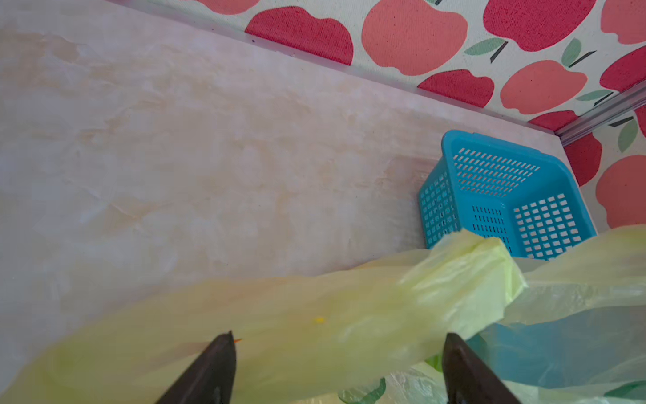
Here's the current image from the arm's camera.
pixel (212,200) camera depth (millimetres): 340
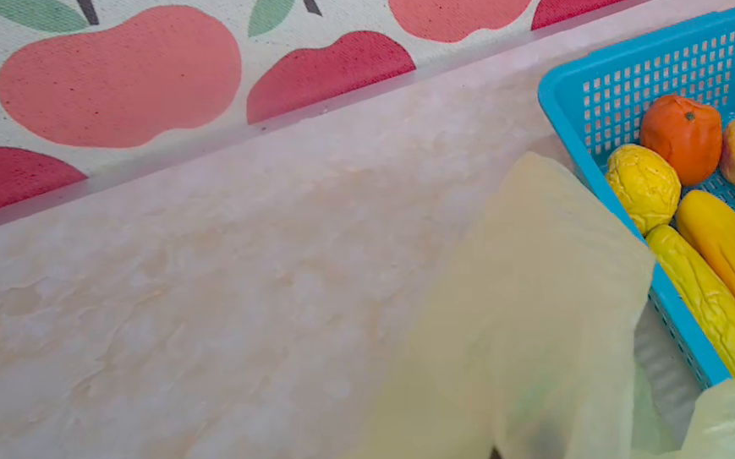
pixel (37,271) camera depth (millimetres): 578
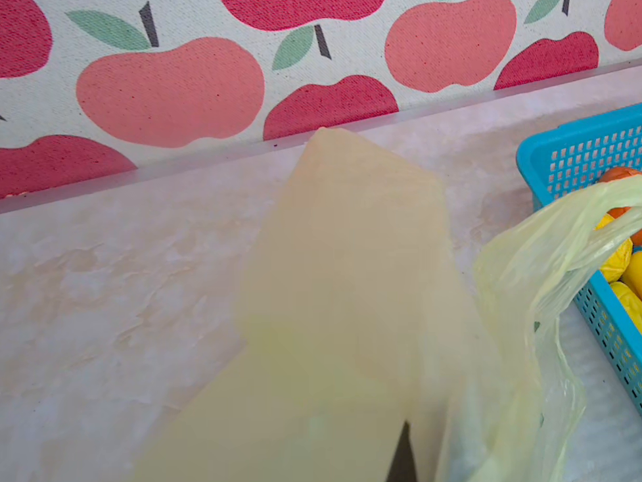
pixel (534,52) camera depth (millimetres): 563
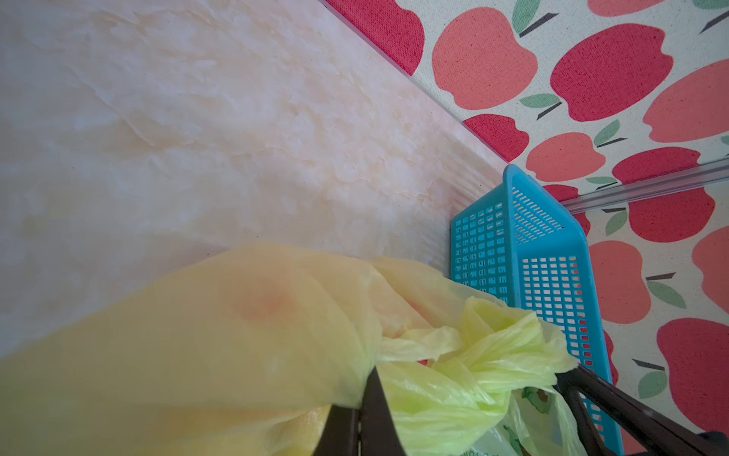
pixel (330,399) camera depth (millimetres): 84
